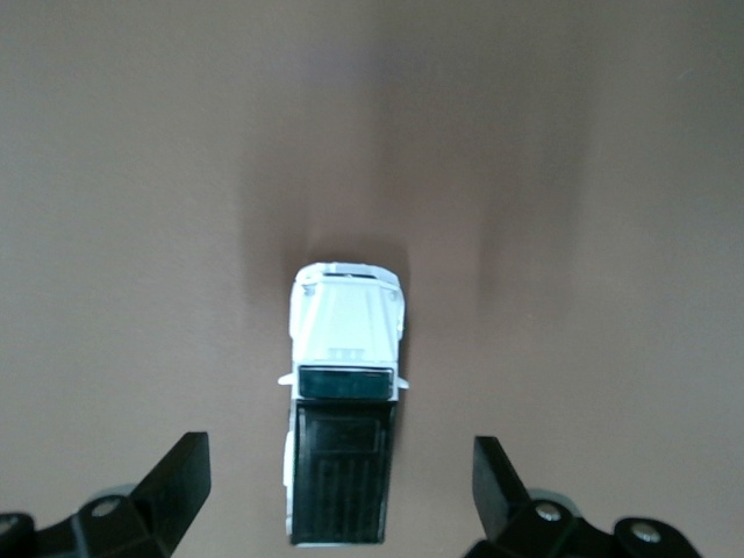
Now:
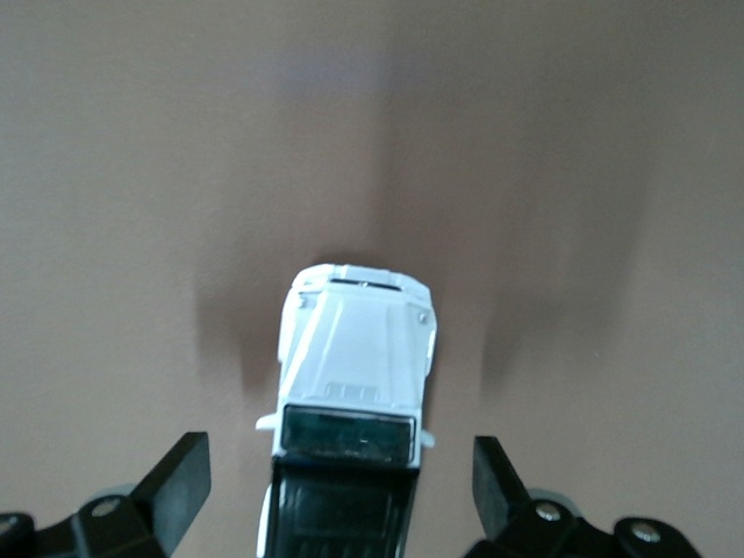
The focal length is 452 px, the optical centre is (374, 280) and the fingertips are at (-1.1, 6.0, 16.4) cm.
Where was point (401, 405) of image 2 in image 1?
[382, 360]
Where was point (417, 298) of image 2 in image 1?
[388, 282]
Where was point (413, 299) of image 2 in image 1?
[385, 284]
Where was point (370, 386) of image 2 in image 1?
[359, 349]
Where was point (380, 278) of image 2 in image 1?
[360, 270]
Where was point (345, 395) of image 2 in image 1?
[342, 356]
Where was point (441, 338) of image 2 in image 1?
[411, 312]
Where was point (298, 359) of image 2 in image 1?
[305, 333]
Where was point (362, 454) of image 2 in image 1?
[356, 395]
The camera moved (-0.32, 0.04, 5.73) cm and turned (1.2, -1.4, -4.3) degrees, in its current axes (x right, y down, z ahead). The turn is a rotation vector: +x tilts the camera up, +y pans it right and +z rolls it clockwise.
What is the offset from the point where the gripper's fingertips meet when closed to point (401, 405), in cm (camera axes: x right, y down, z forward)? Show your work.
In image 1: (382, 360)
Lens distortion: small
Corrected for the turn = (382, 360) rotated by (-1.2, 1.4, 4.3) degrees = (387, 371)
Shift in y = 371 - 405 = -34 px
Pixels from centre = 371 - 280 = 91 px
Depth = (focal length * move down - pixels from centre * move ahead) / shift = (452 * 0.04 - 91 * 5.73) / (-34) = (18.08 - 521.43) / (-34) = -503.35 / (-34) = 14.8 cm
Right of the camera = (x - centre x) * depth / focal length = (401 - 374) * 14.8 / 452 = 0.9 cm
Down from the camera = (y - centre y) * depth / focal length = (405 - 280) * 14.8 / 452 = 4.1 cm
Offset = (right, down, depth) - fingertips = (0.9, 4.1, 14.8) - (-1.1, 6.0, 16.4) = (2.0, -1.9, -1.6) cm
Between the fingers? no
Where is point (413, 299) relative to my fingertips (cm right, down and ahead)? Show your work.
In image 1: (385, 284)
Lens distortion: small
Corrected for the turn = (385, 284) rotated by (-1.2, 1.4, 4.3) degrees = (395, 295)
Shift in x = 395 - 413 = -18 px
Pixels from centre = 395 - 374 = 21 px
Depth = (focal length * move right - pixels from centre * move ahead) / shift = (452 * (-0.32) - 21 * 5.73) / (-18) = (-144.64 - 120.33) / (-18) = -264.97 / (-18) = 14.7 cm
Right of the camera = (x - centre x) * depth / focal length = (413 - 374) * 14.7 / 452 = 1.3 cm
Down from the camera = (y - centre y) * depth / focal length = (299 - 280) * 14.7 / 452 = 0.6 cm
Offset = (right, down, depth) - fingertips = (1.3, 0.6, 14.7) - (-1.1, 6.0, 16.4) = (2.4, -5.4, -1.7) cm
Between the fingers? no
